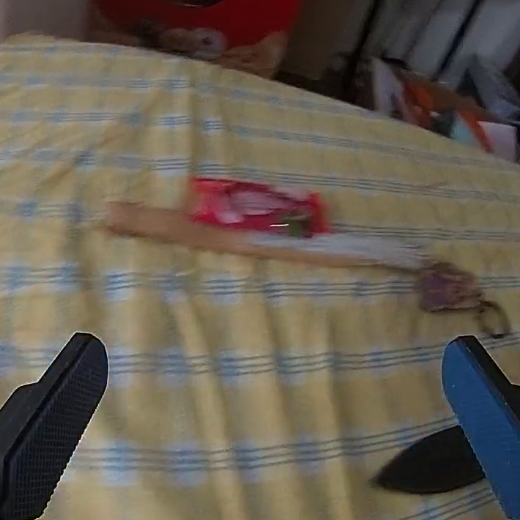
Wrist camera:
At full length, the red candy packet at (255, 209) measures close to 8.5 centimetres.
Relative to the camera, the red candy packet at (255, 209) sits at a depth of 27.4 centimetres.
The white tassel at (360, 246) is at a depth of 28.0 centimetres.
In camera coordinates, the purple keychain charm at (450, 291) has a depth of 27.5 centimetres.
